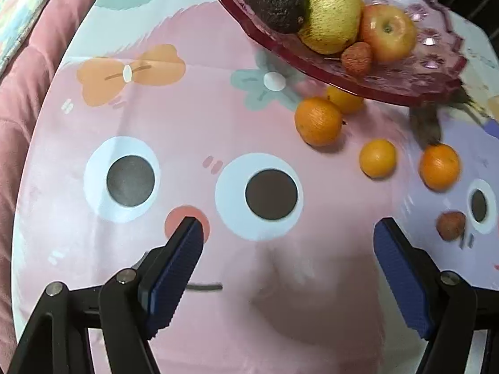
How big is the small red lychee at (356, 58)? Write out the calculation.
Physical span ≈ 3.0 cm
Edges: (349, 46), (367, 74)
Span in pixels = √((367 − 349)² + (74 − 46)²) = 33 px
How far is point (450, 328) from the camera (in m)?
0.051
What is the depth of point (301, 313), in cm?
18.5
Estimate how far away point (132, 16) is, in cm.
24.0
